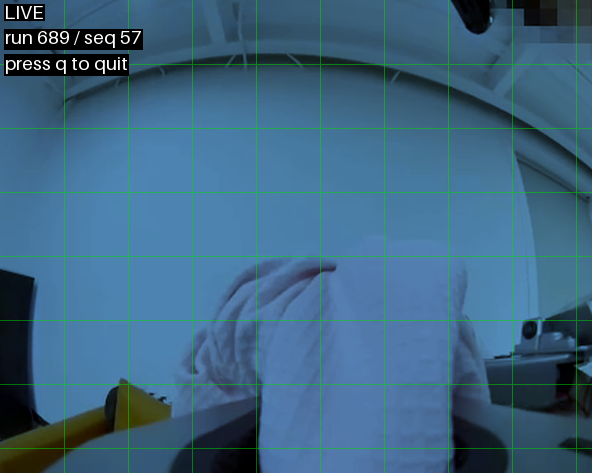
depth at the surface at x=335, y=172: 1.1 m
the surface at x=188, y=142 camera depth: 1.3 m
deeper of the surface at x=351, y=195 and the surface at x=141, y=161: The surface at x=141, y=161
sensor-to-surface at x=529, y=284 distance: 0.8 m
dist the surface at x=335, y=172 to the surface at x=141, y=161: 1.2 m
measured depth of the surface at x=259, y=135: 1.3 m
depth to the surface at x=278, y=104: 1.4 m
